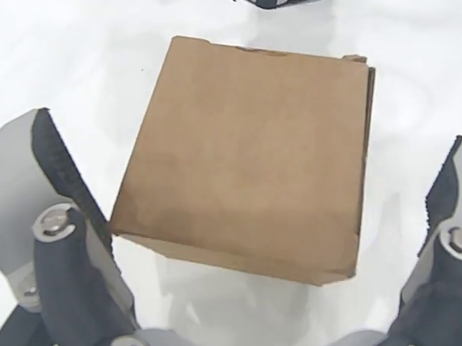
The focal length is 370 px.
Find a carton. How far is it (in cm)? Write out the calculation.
Position in the image: (247, 161)
Endpoints: (134, 148), (364, 174)
Apparent size = sqrt((364 - 134)^2 + (174 - 148)^2) = 231 px
Physical size ≈ 7.9 cm
Depth = focal length * physical size / apparent size = 370 * 7.9 / 231 = 12.7 cm
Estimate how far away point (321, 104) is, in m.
0.134
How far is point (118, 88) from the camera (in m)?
0.235
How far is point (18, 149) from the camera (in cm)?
8.9
